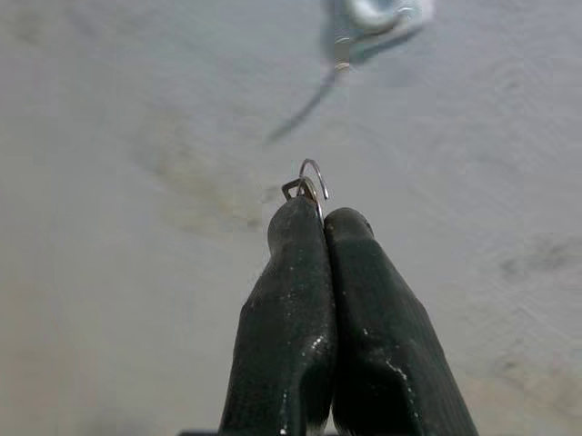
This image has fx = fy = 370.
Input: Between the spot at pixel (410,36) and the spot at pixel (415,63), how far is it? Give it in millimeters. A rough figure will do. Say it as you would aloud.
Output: Fifteen millimetres
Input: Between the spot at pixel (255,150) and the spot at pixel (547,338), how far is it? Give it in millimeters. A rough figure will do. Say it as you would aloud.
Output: Two hundred thirteen millimetres
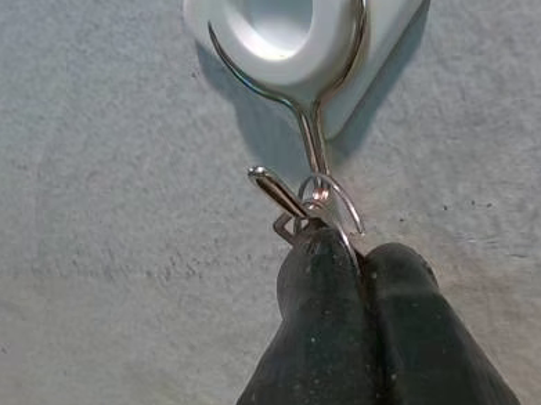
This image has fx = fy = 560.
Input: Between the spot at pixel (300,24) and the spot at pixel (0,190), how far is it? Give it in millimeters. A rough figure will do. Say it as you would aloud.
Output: One hundred fifty-four millimetres
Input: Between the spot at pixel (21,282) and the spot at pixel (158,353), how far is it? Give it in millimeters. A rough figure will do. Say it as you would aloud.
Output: Seventy-nine millimetres
